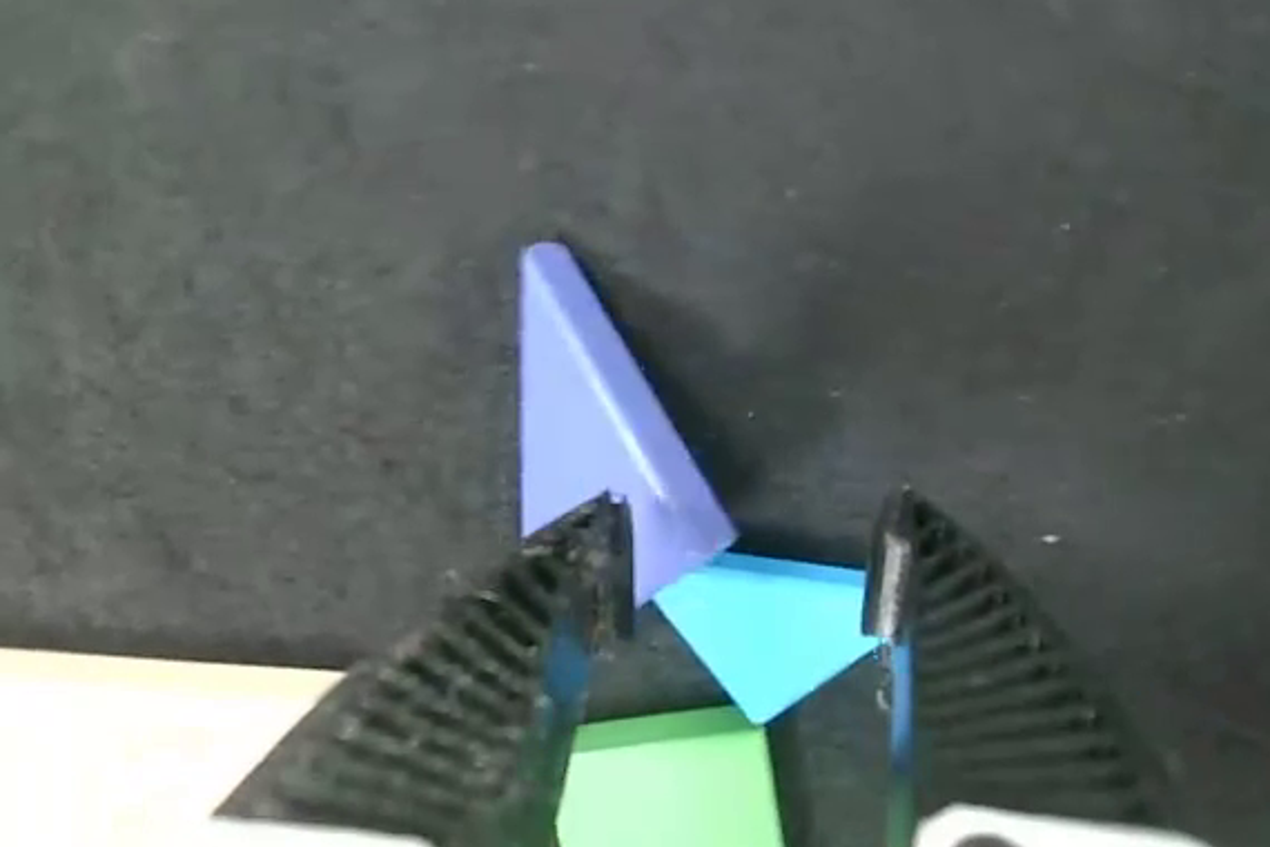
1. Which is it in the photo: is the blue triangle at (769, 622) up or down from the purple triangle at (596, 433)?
down
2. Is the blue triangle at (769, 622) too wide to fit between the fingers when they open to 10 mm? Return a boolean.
True
